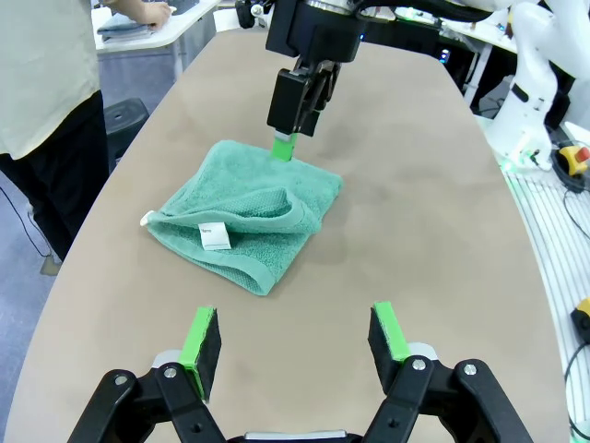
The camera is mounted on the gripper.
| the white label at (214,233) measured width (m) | 0.03 |
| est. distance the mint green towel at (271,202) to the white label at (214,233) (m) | 0.07 |
